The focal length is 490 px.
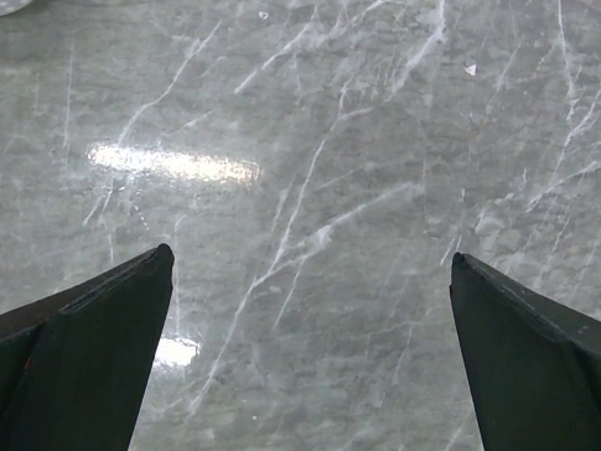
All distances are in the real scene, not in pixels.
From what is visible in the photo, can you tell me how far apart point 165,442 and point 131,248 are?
0.147 metres

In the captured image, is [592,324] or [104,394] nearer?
[592,324]

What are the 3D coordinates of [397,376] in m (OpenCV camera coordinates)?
(0.078, 0.120, 0.389)

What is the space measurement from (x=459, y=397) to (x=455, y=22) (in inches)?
12.22

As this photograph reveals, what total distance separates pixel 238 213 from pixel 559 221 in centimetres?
27.0

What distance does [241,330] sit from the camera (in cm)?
37.8

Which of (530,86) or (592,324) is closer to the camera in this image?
(592,324)

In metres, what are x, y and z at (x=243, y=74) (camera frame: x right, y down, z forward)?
(-0.044, -0.118, 0.377)

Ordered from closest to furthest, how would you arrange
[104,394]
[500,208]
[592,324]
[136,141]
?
[592,324] → [104,394] → [136,141] → [500,208]

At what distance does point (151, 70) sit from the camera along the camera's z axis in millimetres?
371

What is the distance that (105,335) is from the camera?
0.110 m

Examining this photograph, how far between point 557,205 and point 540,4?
175 millimetres

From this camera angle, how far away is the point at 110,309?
0.112m

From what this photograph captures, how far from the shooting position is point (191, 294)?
374 millimetres

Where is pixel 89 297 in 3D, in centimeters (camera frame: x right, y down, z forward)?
(-4.4, 1.5, 10.5)

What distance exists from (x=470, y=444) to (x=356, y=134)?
269mm

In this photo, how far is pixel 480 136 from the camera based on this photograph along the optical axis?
0.394 meters

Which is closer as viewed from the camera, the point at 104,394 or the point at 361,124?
the point at 104,394

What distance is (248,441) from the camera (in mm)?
379

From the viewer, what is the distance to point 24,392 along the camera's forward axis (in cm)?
8.2

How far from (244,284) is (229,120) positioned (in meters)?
0.127

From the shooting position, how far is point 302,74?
381 mm

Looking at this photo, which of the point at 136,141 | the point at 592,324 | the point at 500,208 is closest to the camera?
the point at 592,324
